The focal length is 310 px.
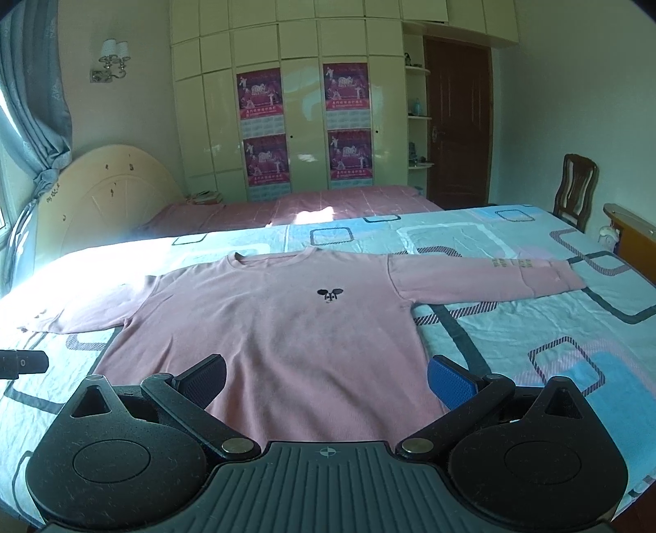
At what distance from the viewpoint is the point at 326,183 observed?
275.1 cm

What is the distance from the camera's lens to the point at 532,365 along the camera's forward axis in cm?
34.4

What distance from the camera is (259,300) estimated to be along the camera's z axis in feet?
1.764

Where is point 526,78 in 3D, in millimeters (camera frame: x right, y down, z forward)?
(2041, -2111, 2112)

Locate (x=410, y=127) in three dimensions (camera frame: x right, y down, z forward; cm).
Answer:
(85.8, -162.3, 281.3)

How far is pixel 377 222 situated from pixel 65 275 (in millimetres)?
980

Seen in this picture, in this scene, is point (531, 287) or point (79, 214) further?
point (79, 214)

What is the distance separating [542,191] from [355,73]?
2101 mm

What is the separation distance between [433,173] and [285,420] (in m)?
3.424

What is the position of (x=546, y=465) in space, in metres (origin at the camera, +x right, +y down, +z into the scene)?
(0.044, 0.037, 0.042)

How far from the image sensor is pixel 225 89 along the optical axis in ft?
7.353

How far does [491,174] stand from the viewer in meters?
3.215

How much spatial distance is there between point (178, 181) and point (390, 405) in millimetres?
2811

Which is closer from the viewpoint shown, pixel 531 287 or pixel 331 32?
pixel 531 287

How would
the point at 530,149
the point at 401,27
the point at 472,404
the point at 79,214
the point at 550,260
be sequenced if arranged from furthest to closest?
the point at 530,149, the point at 401,27, the point at 79,214, the point at 550,260, the point at 472,404

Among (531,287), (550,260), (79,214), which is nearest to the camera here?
(531,287)

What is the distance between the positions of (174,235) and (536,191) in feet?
10.552

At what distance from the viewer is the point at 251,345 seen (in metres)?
0.430

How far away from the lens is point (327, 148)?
2.593 meters

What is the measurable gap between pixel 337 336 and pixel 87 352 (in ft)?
1.476

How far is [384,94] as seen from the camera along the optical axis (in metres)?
2.361

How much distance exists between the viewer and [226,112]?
7.719 ft
